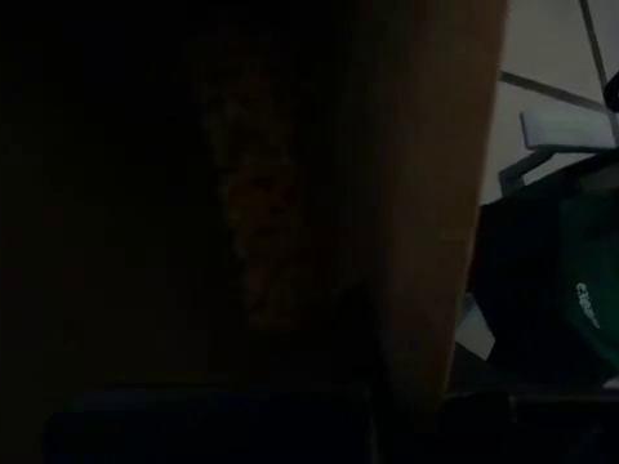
Checking: how far is point x=555, y=133 from my camera right now?
(a) 657 millimeters
(b) 1297 millimeters
(c) 923 millimeters
(d) 468 millimeters
(c) 923 millimeters
What's the range from the camera to point x=602, y=134?
(a) 613 millimeters
(b) 401 millimeters
(c) 938 millimeters
(c) 938 millimeters
How far into the scene is point x=437, y=367, counting from the camera?
(a) 10 millimeters
(b) 62 millimeters
(c) 34 millimeters
(d) 18 millimeters
(b) 62 millimeters
Looking at this photo, what's the depth of point x=506, y=89?
(a) 2233 millimeters
(b) 1038 millimeters
(a) 2233 millimeters
Please compare point x=504, y=94 and point x=448, y=339 and say which is nearer to the camera.
(a) point x=504, y=94
(b) point x=448, y=339
(b) point x=448, y=339
What distance separates point x=534, y=135 from the camera?
(a) 1324 millimeters
(b) 912 millimeters
(c) 433 millimeters
(d) 629 millimeters
(b) 912 millimeters
